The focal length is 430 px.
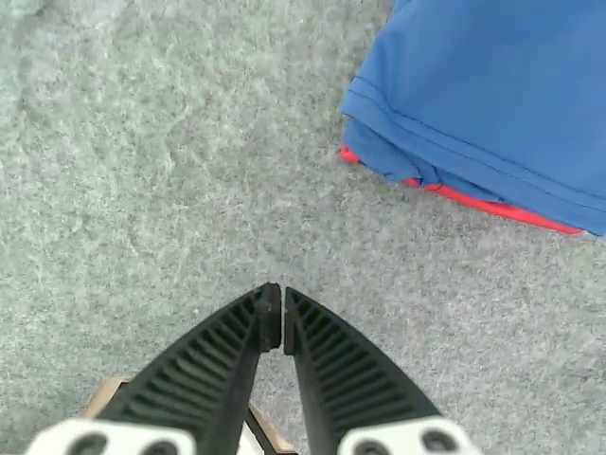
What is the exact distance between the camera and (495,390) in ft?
0.948

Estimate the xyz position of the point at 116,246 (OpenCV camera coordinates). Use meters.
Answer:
(-0.110, 0.011, 0.242)

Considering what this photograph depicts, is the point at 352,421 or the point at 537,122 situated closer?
the point at 352,421

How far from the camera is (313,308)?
0.122 meters

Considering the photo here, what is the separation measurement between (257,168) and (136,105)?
0.071m

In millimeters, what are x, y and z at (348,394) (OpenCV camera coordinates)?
(8, 35, 89)

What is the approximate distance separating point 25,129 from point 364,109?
0.177m

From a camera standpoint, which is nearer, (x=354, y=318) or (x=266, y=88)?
(x=266, y=88)

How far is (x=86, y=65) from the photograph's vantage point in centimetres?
22.2

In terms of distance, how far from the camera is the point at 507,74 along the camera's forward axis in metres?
0.212

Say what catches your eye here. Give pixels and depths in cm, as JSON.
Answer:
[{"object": "folded blue shirt", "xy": [491, 94], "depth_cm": 21.3}, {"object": "red shirt", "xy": [478, 204], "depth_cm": 24.7}]

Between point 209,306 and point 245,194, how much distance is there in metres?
0.071

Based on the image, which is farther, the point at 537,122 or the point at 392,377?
the point at 537,122

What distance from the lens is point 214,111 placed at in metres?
0.233

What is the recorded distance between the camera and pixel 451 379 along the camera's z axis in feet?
0.931

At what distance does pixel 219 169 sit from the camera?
0.786 ft

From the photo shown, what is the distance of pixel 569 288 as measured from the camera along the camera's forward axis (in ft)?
0.916

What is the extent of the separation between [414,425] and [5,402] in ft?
0.914
